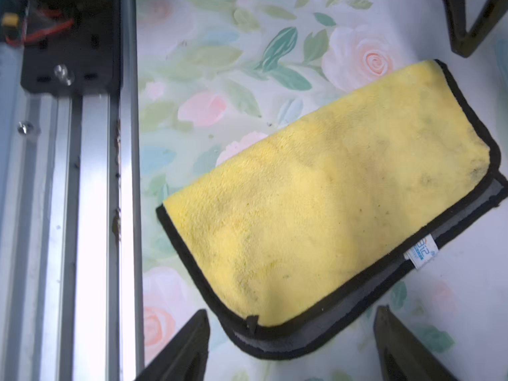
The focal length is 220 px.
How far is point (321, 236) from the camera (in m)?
0.18
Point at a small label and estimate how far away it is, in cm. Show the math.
Pixel: (424, 250)
Edge pixels: (411, 260), (434, 242)
Size in pixels = √((434 − 411)² + (260 − 242)²) = 29 px
True size ≈ 2.6 cm
Depth = focal length × true size ÷ size in pixels = 220 × 2.6 ÷ 29 = 19.7 cm
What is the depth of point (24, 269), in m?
0.16
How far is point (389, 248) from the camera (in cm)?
18.7
